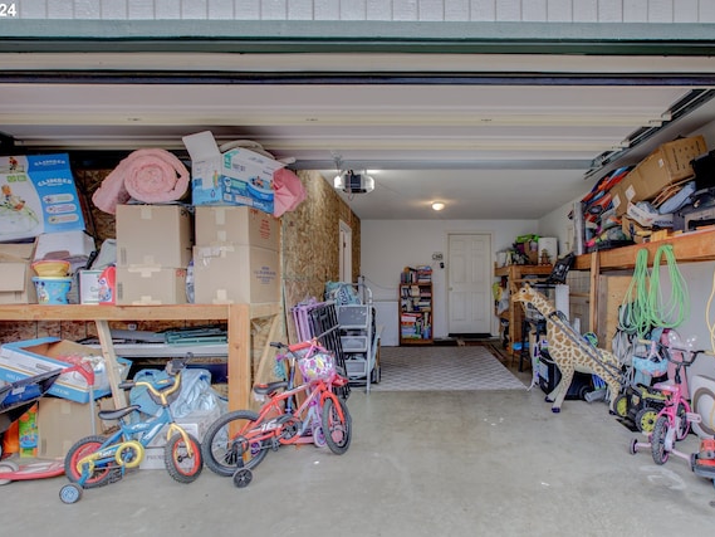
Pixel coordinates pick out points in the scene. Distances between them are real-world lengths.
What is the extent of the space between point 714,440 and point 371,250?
630 centimetres

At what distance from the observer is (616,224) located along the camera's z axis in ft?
12.1

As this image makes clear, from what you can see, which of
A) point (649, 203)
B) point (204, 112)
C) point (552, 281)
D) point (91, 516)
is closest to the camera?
point (91, 516)

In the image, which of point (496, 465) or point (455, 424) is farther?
point (455, 424)

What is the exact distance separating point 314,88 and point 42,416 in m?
2.79

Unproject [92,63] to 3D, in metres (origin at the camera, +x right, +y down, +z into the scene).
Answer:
(-1.20, -0.93, 1.77)

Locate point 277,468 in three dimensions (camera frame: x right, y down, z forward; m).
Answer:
(-0.52, 1.30, 2.53)

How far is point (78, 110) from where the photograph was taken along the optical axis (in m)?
2.37

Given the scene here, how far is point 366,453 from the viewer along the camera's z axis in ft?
8.92

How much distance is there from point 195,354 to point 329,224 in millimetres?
2628

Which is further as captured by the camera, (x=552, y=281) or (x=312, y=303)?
(x=552, y=281)

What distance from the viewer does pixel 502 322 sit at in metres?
7.25

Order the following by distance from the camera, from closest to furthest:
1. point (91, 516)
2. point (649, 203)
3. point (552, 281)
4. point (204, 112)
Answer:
1. point (91, 516)
2. point (204, 112)
3. point (649, 203)
4. point (552, 281)

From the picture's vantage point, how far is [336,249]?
5.73m

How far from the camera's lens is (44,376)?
2427 millimetres

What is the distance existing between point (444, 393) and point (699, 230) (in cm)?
263

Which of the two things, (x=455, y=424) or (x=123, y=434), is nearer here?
(x=123, y=434)

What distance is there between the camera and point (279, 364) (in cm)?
340

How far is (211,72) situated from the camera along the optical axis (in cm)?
187

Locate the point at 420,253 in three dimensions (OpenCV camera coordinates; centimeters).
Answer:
(132, -31, 809)

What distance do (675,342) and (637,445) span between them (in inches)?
36.6

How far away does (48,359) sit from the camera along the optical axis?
2570mm

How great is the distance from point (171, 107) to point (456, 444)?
2.98 metres
